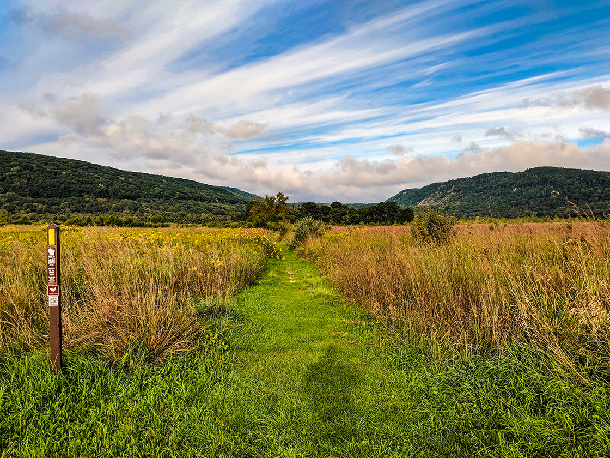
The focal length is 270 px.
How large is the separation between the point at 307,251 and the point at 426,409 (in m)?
12.5

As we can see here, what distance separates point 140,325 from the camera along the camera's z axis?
418 centimetres

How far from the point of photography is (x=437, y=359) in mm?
3869

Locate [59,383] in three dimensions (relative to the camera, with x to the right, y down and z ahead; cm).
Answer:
(-296, 185, 325)

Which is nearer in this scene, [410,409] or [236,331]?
[410,409]

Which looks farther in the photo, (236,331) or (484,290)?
(236,331)

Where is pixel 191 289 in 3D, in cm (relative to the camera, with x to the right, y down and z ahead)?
(-311, 166, 744)

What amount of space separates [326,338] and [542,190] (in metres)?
78.0

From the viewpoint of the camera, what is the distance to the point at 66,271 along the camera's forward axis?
5.73 m

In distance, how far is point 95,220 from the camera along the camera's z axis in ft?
82.3

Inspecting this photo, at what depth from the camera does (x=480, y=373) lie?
335 centimetres

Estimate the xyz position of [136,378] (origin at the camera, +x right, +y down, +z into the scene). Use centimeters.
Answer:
(-224, 199, 359)

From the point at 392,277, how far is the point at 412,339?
2.15 m

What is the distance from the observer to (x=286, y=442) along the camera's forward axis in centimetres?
273

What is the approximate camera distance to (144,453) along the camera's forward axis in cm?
254

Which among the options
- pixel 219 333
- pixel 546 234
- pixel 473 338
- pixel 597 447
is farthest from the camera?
pixel 546 234

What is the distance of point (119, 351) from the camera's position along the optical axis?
3.94 m

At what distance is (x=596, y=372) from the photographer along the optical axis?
2883 mm

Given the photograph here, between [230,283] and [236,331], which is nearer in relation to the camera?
[236,331]

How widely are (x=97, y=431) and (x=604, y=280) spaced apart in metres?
6.20

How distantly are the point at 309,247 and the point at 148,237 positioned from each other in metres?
8.38

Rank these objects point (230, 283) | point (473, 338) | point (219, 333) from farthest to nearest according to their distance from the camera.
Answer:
point (230, 283), point (219, 333), point (473, 338)

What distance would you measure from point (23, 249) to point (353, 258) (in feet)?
30.8
